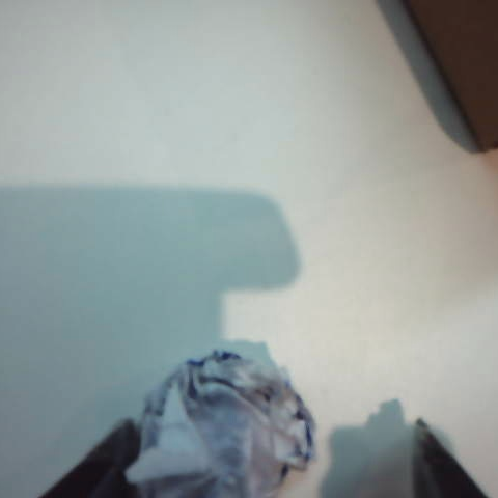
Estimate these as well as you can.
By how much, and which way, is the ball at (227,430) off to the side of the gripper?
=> 0.8 centimeters to the left to line up with the ball at (227,430).
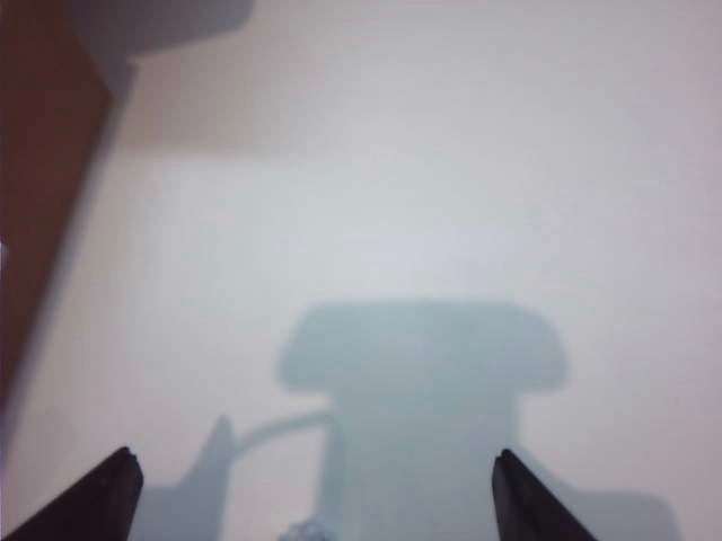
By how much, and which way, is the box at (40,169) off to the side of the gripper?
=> 9.3 centimeters to the left to line up with the box at (40,169).
